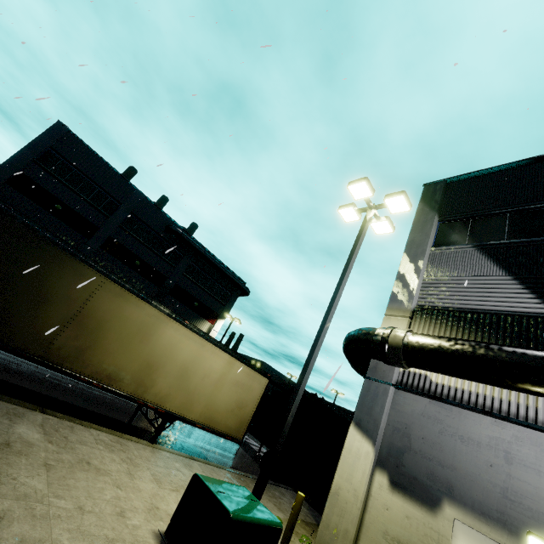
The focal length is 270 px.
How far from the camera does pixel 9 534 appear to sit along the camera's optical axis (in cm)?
328

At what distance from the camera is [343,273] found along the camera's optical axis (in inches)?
327

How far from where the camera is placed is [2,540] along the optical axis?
3.16 m

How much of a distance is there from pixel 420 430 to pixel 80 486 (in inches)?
324

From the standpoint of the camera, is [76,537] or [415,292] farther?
[415,292]

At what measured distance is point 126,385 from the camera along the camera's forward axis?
8.13 m

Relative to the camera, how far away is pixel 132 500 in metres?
5.27

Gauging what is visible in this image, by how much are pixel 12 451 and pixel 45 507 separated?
5.07ft

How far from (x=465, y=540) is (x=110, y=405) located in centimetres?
1254

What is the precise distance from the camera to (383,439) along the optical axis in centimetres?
821

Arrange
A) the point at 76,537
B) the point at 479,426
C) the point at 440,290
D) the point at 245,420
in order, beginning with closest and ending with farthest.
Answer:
1. the point at 76,537
2. the point at 479,426
3. the point at 440,290
4. the point at 245,420

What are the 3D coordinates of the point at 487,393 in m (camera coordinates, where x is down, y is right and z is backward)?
(3.28, 5.83, -7.36)

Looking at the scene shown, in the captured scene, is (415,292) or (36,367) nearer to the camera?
(415,292)

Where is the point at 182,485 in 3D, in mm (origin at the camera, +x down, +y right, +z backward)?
(5532, -2321, -7039)

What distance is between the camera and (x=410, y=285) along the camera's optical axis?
10.6 m

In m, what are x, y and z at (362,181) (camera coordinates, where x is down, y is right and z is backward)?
(-2.88, 2.88, -8.66)

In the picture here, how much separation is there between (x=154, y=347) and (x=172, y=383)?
1446 millimetres

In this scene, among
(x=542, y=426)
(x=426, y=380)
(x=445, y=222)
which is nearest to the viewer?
(x=542, y=426)

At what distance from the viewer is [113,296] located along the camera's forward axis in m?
7.97

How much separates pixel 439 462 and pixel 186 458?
7.71 m

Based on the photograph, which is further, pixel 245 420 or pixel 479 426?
pixel 245 420

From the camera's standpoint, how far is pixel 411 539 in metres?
6.58

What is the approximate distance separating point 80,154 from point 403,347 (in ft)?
99.9
